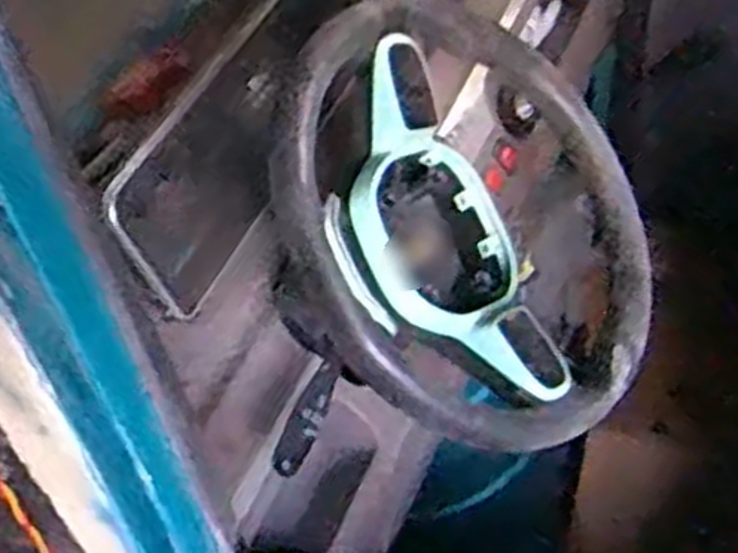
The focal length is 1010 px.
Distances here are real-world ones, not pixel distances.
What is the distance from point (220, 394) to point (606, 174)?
1.206 feet

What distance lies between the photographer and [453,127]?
1.060 m

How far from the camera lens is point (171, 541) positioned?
469 mm

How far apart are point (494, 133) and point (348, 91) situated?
1.252 feet

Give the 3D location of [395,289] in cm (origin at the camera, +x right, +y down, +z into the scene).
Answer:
(1.9, 0.9, 74.6)

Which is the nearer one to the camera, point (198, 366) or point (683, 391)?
point (198, 366)

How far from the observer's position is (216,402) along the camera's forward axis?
78.9 centimetres

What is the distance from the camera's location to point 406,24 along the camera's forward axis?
0.751 meters

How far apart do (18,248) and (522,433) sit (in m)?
0.461

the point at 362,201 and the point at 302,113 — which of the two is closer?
the point at 302,113

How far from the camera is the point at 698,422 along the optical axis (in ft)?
4.124

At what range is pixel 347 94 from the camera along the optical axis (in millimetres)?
736

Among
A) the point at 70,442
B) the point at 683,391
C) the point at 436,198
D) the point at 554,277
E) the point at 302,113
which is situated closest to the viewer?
the point at 70,442

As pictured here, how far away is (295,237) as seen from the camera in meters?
0.639

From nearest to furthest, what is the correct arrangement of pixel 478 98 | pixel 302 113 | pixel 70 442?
pixel 70 442
pixel 302 113
pixel 478 98

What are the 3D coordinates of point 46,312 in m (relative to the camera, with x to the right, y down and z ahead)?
(-0.110, 0.013, 0.352)

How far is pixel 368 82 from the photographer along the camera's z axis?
0.739 metres

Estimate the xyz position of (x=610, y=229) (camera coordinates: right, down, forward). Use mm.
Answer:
(204, -40, 849)

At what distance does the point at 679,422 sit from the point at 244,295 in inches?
26.30

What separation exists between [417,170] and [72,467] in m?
0.434

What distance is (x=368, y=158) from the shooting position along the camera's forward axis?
74.1cm

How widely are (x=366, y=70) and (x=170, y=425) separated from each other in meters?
0.380

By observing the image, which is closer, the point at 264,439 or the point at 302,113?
the point at 302,113
